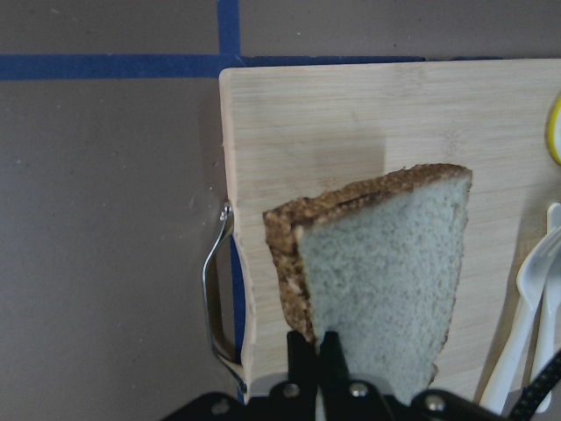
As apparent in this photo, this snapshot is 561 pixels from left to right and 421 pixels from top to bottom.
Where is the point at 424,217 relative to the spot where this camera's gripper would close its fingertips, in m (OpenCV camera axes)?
(0.045, -0.055, 0.003)

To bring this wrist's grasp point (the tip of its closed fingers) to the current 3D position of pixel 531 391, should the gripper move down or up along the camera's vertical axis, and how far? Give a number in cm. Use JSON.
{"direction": "down", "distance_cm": 2.4}

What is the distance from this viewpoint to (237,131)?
0.610 feet

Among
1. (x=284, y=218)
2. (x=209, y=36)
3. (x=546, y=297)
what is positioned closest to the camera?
(x=284, y=218)

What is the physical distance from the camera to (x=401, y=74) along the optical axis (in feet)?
0.66

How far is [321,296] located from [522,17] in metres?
0.21

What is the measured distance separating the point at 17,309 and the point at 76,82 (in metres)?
0.11

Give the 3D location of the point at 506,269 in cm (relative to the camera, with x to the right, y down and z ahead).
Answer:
(14.5, 3.8, 26.4)

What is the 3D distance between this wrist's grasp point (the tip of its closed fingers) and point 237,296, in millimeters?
75

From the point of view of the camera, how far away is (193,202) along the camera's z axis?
7.99 inches

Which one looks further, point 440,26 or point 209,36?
point 440,26

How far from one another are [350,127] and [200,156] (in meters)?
0.07

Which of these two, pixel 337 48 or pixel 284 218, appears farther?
pixel 337 48

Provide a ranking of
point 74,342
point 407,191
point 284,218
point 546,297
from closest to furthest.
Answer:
point 284,218 → point 407,191 → point 74,342 → point 546,297

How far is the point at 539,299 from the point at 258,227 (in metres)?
0.21

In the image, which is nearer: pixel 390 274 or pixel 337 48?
pixel 390 274

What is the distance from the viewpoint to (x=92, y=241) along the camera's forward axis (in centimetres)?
19.4

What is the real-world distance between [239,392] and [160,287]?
0.278ft

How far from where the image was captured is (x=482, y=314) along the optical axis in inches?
10.65

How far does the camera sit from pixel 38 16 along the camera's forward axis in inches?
6.33

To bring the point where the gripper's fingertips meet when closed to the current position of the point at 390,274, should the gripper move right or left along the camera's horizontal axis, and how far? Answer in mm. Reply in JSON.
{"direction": "right", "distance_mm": 30}

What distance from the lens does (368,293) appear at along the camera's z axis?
152mm

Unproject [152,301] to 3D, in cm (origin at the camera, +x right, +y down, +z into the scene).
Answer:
(-6.7, 4.7, 21.2)

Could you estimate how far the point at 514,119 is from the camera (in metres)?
0.23

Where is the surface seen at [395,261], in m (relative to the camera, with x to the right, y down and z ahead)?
(0.044, 0.020, 0.157)

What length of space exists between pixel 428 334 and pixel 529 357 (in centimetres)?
17.7

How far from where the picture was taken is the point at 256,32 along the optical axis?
188 millimetres
